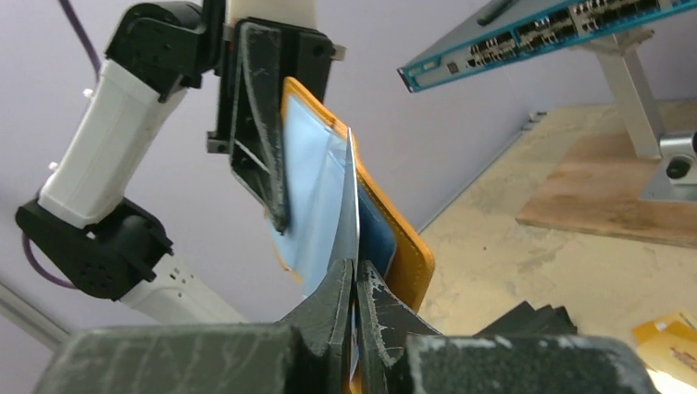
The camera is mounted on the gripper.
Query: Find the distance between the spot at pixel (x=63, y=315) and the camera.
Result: 69.9 centimetres
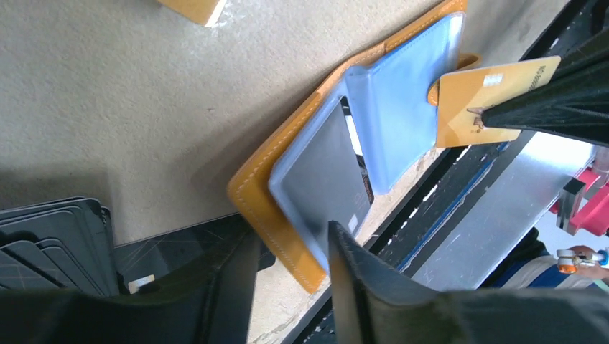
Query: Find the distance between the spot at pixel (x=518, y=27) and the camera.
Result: 21.4 centimetres
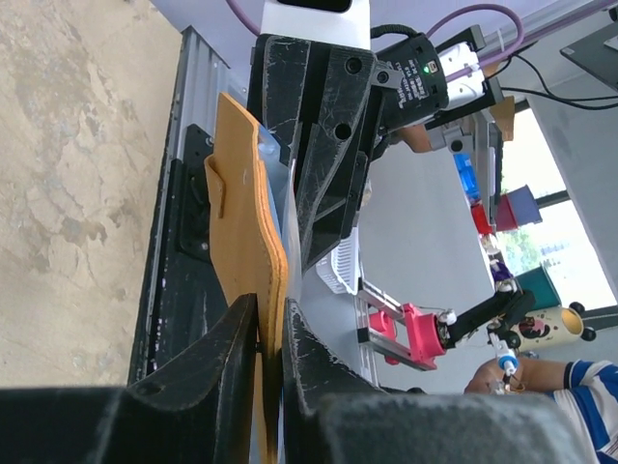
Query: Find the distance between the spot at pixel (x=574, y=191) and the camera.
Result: 259.4 centimetres
